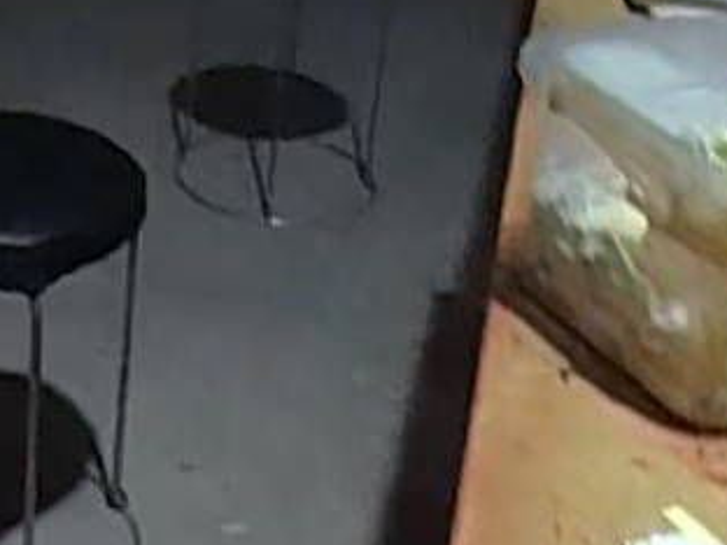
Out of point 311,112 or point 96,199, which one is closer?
point 96,199

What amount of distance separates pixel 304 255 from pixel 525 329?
1.372 metres

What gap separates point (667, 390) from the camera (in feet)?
1.952

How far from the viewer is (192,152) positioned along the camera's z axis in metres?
2.249

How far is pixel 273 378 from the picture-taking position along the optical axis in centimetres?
174.2

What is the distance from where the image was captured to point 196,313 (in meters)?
1.842

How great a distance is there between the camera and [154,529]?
4.848 ft

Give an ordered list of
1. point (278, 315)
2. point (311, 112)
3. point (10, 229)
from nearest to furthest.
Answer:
1. point (10, 229)
2. point (278, 315)
3. point (311, 112)

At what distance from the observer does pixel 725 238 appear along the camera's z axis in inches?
21.17

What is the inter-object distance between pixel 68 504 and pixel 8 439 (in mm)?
127

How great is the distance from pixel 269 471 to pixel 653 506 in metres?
1.075

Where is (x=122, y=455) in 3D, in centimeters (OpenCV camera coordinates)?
(-27.0, 20.4, 158.1)

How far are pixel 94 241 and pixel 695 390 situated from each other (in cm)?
70.8

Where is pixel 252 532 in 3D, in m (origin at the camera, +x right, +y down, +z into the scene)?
(-0.118, 0.278, 1.512)

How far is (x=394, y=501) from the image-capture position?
62.11 inches

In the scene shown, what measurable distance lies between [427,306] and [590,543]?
1392 millimetres

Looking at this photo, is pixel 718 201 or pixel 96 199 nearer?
pixel 718 201

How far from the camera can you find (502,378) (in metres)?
0.609

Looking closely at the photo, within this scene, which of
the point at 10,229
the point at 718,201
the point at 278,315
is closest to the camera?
the point at 718,201

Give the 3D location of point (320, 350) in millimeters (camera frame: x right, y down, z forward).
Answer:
(-55, 100, 1805)

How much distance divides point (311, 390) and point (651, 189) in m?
1.203

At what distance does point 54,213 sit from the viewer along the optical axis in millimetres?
1170

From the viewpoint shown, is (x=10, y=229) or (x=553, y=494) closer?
(x=553, y=494)
